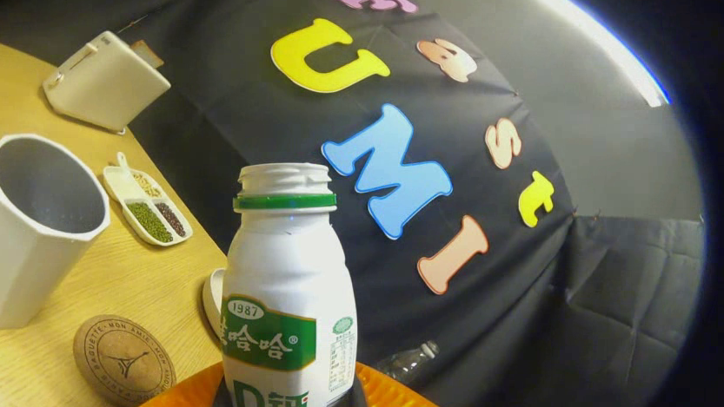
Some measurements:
Point to the round cork coaster, then give the depth in cm. It may not be in the frame, in which case answer "unknown". Answer: (124, 362), 12cm
At which pixel can you see the white bottle, and how far away, in cm? It may not be in the frame, in which case answer "unknown". Answer: (287, 311), 8cm
Locate a small white dish and estimate the distance from the camera (cm). It may not be in the frame, in which case answer "unknown". Answer: (148, 207), 34cm
